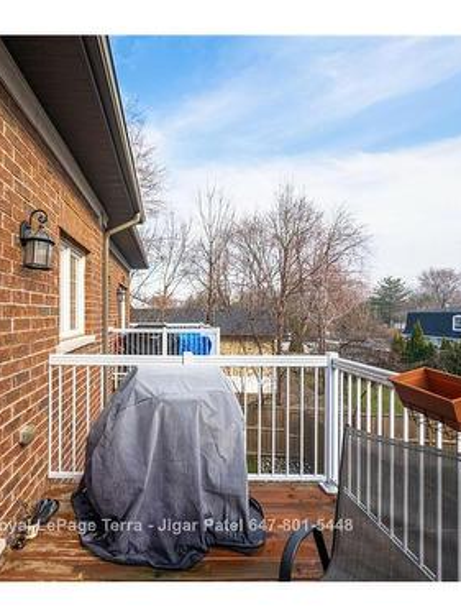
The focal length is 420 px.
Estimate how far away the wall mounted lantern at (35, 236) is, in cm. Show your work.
Edge pixels: (35, 209), (45, 271)
True span ≈ 35.9 cm
Span in pixels = √((45 - 35)² + (271 - 209)²) = 63 px
Distance = focal length · true span / span in pixels = 420 · 35.9 / 63 = 239.3 cm
